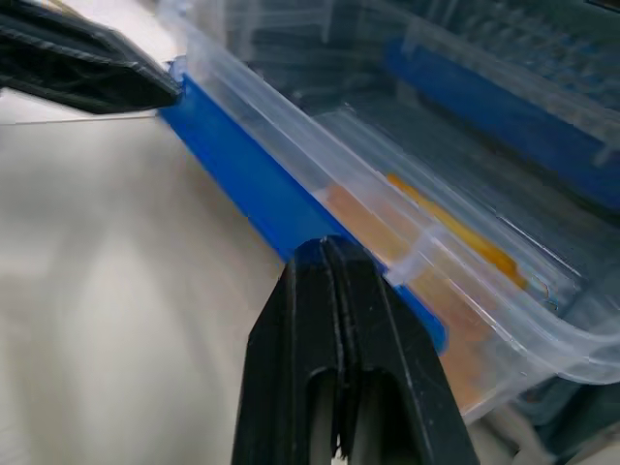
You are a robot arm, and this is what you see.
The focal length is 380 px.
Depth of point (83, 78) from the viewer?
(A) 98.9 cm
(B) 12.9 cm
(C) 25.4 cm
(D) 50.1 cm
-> B
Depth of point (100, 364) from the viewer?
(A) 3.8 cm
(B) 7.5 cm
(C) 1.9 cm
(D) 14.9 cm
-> D
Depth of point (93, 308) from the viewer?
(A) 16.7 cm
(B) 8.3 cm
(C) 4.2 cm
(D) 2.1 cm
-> A
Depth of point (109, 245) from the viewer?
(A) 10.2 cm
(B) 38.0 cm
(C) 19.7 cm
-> C
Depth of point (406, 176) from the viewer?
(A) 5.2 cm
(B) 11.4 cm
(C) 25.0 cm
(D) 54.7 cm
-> C
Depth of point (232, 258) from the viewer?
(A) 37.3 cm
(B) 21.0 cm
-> B
